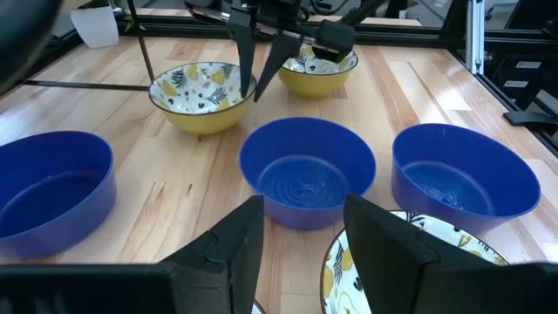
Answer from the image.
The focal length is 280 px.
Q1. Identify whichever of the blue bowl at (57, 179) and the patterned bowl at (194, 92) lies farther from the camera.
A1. patterned bowl

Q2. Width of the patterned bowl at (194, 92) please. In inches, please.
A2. 4.4

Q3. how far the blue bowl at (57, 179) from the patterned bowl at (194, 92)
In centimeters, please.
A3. 17.6

